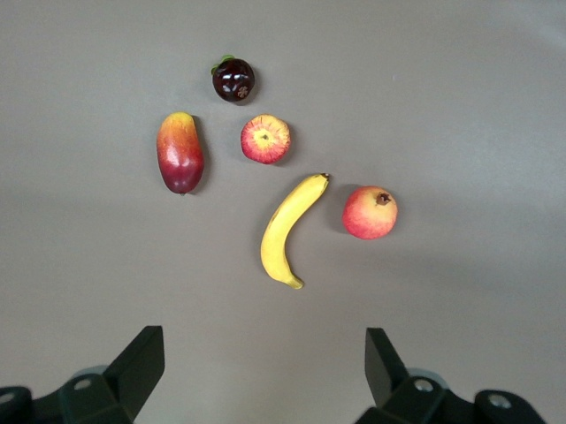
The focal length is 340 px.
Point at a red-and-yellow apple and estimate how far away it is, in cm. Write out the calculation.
Position in the image: (266, 137)
Edge pixels: (243, 128), (287, 150)
Size in pixels = sqrt((287 - 243)^2 + (150 - 128)^2) = 49 px
True size: about 6.9 cm
Depth = focal length * true size / size in pixels = 340 * 6.9 / 49 = 47.9 cm
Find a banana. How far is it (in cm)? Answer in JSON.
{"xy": [311, 187], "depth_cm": 50.9}
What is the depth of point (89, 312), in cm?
61.4
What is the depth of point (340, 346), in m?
0.588
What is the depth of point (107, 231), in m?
0.584
